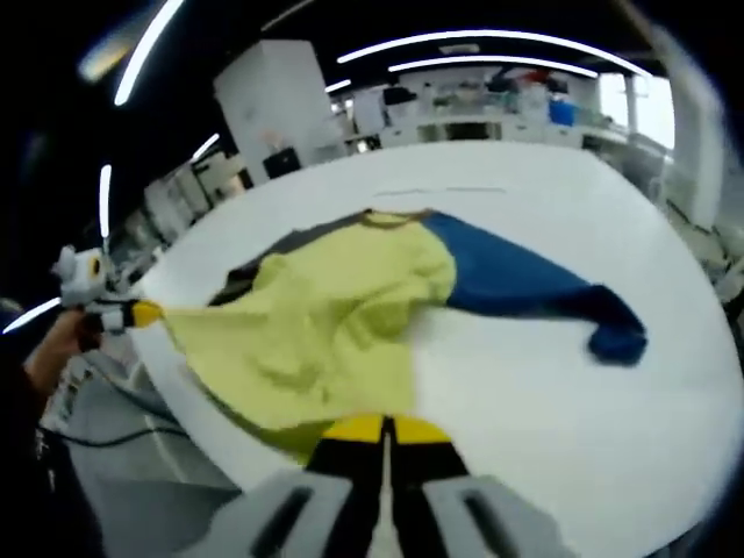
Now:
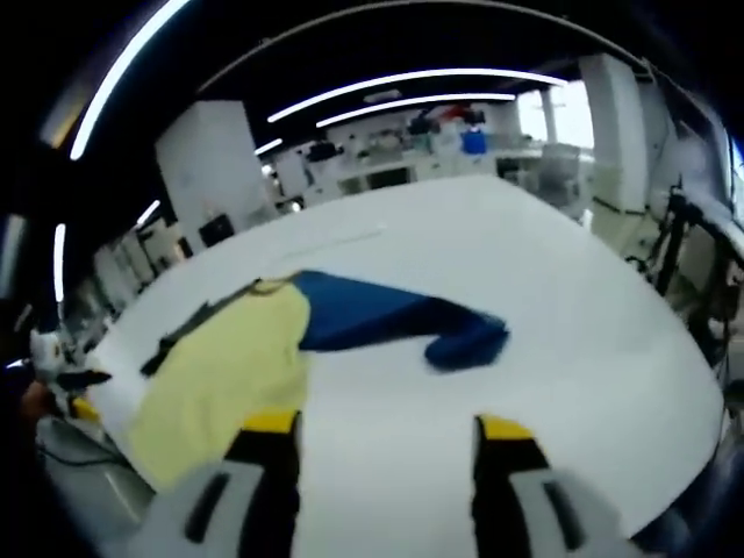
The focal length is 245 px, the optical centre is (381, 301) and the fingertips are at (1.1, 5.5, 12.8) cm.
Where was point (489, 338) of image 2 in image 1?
[642, 340]
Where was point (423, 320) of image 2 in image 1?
[583, 305]
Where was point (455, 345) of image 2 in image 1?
[619, 341]
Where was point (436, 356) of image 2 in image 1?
[601, 348]
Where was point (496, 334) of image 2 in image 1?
[643, 337]
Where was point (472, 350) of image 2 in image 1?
[627, 349]
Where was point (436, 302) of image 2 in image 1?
[603, 292]
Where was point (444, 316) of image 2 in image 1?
[605, 307]
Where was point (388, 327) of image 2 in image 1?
[547, 303]
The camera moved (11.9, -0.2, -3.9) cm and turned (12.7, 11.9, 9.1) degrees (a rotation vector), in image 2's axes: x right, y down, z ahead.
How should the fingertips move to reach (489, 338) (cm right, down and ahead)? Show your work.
Same point in image 1: (642, 340)
Lens distortion: too large to triangulate
Estimated depth ≈ 20.9 cm
Right of the camera ≈ 10.0 cm
Down from the camera ≈ 3.4 cm
Offset = (right, down, depth) − fingertips = (10.0, 3.4, 20.9) − (1.1, 5.5, 12.8) = (8.9, -2.1, 8.1) cm
Between the fingers? no
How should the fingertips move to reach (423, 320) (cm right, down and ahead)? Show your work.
Same point in image 1: (583, 305)
Lens distortion: too large to triangulate
Estimated depth ≈ 24.4 cm
Right of the camera = (x − centre x) × depth / focal length = (423 − 381) × 24.4 / 245 = 4.2 cm
Down from the camera = (y − centre y) × depth / focal length = (320 − 301) × 24.4 / 245 = 1.9 cm
Offset = (right, down, depth) − fingertips = (4.2, 1.9, 24.4) − (1.1, 5.5, 12.8) = (3.1, -3.6, 11.6) cm
Between the fingers? no
